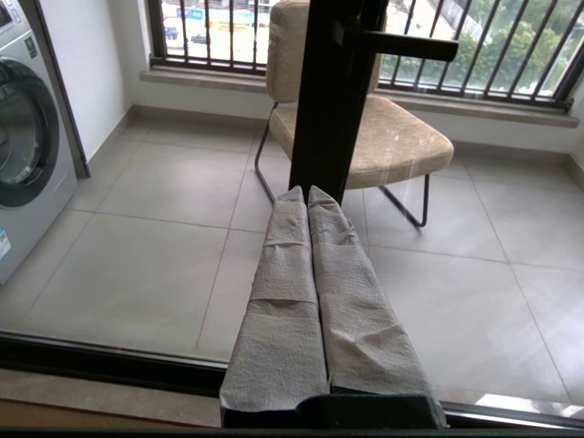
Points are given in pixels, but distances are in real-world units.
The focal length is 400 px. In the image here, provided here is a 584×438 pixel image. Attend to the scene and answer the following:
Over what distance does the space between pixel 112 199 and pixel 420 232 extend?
1.338m

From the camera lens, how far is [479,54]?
6.354 feet

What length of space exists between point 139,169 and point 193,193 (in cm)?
31.1

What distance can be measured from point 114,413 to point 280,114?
1.195 meters

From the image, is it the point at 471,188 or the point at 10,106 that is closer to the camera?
the point at 10,106

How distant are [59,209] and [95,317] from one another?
1.760 ft

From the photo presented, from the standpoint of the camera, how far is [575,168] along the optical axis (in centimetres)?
209.2

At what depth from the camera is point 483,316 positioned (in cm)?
141.6

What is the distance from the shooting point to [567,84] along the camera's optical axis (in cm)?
202.5

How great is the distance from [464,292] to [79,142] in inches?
65.75

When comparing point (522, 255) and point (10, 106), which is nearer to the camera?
point (10, 106)

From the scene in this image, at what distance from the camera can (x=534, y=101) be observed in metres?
2.066

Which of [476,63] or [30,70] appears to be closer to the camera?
[30,70]

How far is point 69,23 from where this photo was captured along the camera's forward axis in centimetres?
148.7

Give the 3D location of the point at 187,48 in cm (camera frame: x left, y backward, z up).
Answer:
(53.2, -199.4, 86.3)

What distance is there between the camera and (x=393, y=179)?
1419 mm

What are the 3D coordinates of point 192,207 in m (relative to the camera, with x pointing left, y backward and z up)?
(0.432, -1.693, 0.043)

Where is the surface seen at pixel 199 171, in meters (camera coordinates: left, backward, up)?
(0.437, -1.855, 0.218)

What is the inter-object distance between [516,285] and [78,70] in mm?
1940

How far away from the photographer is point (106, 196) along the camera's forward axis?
5.523 ft

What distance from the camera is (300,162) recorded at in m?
0.584
